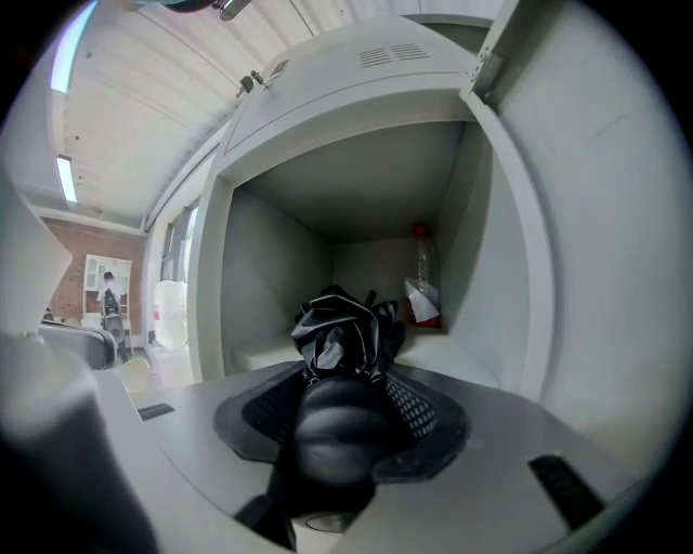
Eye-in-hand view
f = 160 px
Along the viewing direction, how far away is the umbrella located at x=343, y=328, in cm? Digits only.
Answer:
9.5
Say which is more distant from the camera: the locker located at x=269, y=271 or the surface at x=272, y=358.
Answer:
locker located at x=269, y=271
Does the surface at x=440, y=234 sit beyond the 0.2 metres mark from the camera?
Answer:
yes
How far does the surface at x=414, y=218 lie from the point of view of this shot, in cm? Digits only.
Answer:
29.2
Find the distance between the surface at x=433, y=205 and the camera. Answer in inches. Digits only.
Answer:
9.5
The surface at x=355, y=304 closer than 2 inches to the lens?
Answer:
no
